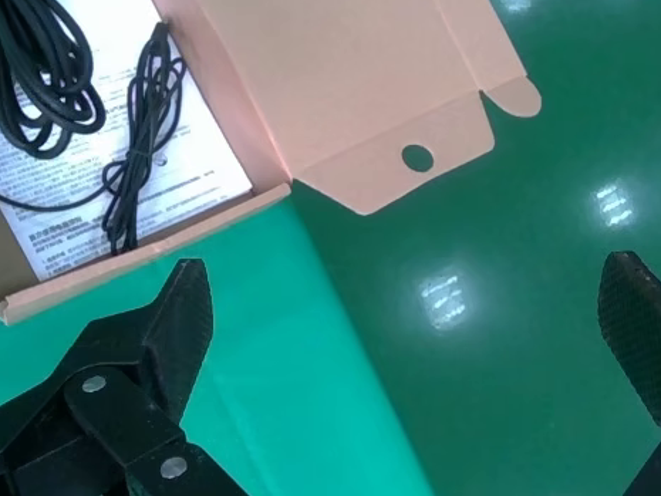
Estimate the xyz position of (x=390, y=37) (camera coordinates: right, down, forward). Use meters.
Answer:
(0.044, -0.155, 0.452)

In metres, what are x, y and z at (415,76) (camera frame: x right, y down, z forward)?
(0.064, -0.127, 0.455)

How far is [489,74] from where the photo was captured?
486mm

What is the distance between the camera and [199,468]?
0.276ft

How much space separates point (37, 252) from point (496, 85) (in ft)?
1.15

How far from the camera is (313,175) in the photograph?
40.5 cm

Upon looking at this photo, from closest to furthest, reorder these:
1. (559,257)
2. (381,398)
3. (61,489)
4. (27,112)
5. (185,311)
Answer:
(61,489)
(185,311)
(27,112)
(381,398)
(559,257)

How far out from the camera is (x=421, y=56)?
460mm

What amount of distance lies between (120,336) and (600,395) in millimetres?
537

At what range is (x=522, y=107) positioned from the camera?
491mm

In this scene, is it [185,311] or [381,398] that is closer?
[185,311]

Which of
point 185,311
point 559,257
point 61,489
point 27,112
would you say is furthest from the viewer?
point 559,257

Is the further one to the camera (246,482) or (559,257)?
(559,257)

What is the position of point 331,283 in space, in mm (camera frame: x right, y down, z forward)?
(2, 26, 455)

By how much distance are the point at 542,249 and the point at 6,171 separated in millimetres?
433

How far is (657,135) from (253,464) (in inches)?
22.42

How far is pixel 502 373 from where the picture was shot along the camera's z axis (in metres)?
0.51

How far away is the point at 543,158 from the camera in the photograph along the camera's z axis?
588mm

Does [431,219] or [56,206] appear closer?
[56,206]

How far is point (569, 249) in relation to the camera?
578 millimetres

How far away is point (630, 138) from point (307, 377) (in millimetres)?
460

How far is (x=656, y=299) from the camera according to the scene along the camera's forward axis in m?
0.12

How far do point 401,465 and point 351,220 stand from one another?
0.18 meters
